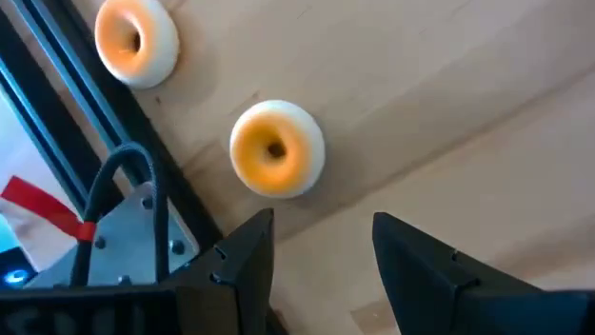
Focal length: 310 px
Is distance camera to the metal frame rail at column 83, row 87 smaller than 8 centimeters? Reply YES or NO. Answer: NO
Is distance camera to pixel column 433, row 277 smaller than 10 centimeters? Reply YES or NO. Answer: YES
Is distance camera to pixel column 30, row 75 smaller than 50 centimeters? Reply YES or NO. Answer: YES
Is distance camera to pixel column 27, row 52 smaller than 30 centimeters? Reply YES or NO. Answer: YES
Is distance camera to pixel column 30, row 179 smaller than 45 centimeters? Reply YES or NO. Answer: YES
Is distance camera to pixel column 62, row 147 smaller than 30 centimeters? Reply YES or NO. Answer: YES
